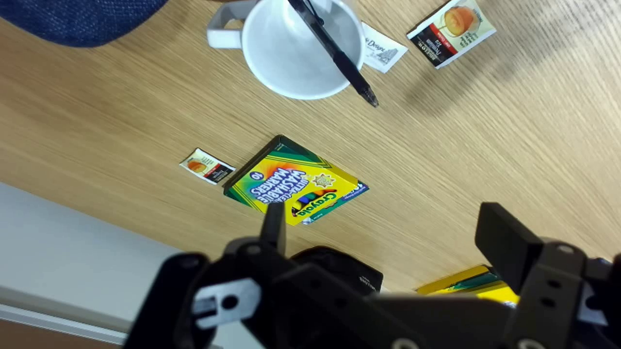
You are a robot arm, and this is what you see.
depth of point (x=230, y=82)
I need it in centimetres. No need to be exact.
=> 41 centimetres
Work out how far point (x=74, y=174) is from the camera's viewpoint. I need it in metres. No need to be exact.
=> 0.58 metres
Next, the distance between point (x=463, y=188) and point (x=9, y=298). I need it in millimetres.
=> 709 millimetres
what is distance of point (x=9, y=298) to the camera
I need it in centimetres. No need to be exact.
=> 54 centimetres
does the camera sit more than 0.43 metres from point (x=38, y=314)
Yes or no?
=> Yes
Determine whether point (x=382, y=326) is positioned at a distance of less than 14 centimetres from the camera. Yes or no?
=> Yes
